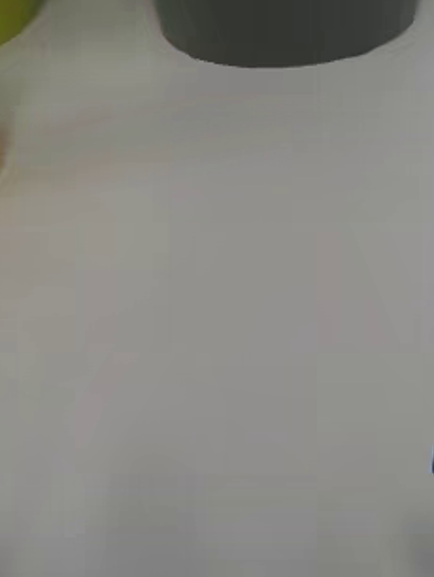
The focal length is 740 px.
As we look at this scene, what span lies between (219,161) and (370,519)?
0.184m

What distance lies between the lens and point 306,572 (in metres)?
0.194

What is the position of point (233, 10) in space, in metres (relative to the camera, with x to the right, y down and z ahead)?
(0.008, -0.147, 0.383)

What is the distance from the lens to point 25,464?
0.732ft

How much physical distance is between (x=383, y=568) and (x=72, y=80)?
1.036 ft

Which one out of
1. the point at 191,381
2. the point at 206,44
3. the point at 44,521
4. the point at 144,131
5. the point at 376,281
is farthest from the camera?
the point at 206,44

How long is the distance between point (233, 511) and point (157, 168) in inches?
6.92

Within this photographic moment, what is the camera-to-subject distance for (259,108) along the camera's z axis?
1.213 feet

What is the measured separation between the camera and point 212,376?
0.243m

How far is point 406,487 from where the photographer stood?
0.210 metres

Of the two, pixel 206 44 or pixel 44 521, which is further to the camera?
pixel 206 44

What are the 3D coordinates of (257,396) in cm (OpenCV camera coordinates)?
(1.2, 3.4, 23.6)

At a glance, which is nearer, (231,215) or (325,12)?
(231,215)

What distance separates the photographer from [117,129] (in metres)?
0.366

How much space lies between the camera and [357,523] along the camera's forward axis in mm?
203

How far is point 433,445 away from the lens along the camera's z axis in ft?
0.717

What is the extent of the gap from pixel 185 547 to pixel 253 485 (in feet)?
0.085

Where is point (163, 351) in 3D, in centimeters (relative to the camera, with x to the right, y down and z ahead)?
(-1.9, 2.1, 25.4)

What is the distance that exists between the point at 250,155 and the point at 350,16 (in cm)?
11.0

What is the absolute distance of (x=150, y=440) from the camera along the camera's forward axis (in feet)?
0.745

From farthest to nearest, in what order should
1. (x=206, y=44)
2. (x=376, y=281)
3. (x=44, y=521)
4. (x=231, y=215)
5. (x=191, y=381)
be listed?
(x=206, y=44), (x=231, y=215), (x=376, y=281), (x=191, y=381), (x=44, y=521)

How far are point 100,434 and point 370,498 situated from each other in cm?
8.1

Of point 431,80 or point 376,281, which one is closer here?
point 376,281
